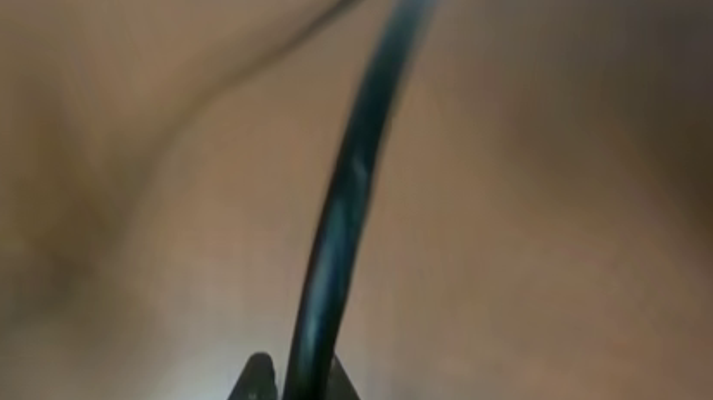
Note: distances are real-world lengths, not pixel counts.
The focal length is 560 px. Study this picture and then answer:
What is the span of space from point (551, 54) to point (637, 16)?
57 millimetres

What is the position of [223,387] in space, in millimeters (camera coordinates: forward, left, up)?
(334, 82, -115)

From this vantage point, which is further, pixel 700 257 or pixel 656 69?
pixel 656 69

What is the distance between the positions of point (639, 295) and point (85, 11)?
41.8 cm

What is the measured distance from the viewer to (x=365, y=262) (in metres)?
0.349

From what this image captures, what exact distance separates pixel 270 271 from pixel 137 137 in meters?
0.135

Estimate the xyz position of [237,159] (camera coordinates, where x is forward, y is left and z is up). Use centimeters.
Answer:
(36.8, 8.0, 2.7)

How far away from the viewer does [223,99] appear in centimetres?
37.8

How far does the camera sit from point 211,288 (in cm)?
34.8

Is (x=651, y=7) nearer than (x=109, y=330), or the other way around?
(x=109, y=330)

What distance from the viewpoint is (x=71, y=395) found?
335 millimetres

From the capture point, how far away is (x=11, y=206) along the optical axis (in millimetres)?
367

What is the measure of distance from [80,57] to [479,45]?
283 mm

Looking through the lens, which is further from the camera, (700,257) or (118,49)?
(118,49)

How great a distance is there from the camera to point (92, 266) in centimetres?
35.4

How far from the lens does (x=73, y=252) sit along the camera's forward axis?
35.7 centimetres

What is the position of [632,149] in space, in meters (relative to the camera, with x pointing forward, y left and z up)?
(0.358, -0.162, 0.030)

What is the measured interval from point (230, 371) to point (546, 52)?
0.282 metres

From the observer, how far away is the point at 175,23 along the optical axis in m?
0.394

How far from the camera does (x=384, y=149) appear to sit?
1.195 feet

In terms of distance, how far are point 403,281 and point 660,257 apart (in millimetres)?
144
